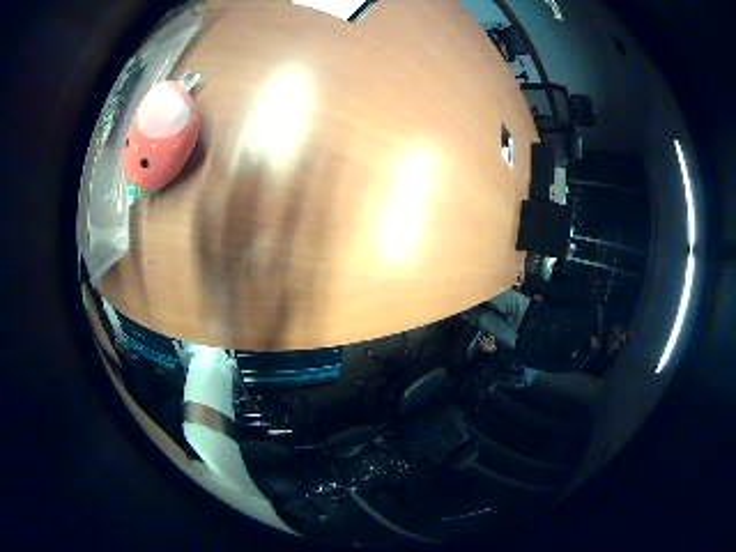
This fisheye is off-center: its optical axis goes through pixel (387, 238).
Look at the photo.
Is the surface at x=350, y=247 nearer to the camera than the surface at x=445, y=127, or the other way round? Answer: the surface at x=350, y=247
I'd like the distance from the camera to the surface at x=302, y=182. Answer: 217 millimetres
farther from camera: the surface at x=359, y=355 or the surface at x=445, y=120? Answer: the surface at x=359, y=355
